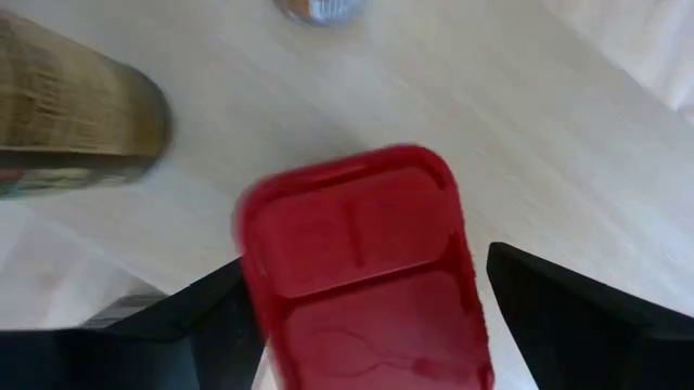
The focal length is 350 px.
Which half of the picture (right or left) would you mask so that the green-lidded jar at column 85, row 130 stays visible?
right
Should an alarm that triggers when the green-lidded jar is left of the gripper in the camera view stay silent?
no
